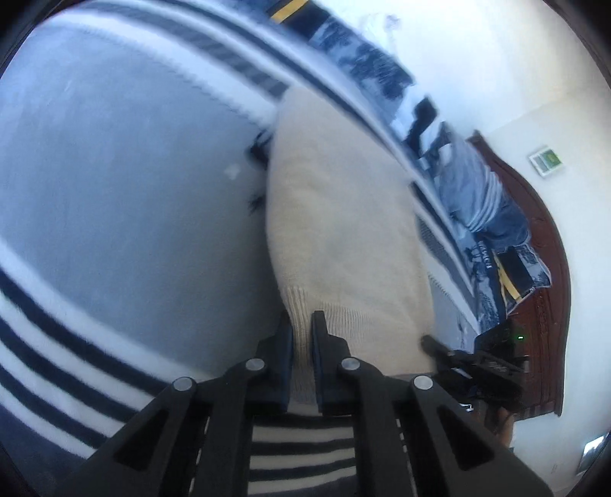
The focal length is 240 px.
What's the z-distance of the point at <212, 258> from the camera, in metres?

0.156

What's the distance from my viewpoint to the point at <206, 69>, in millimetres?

213

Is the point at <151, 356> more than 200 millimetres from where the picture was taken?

No

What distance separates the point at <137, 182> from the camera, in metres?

0.131

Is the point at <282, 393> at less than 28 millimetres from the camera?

No

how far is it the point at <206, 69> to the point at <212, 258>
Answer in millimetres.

257

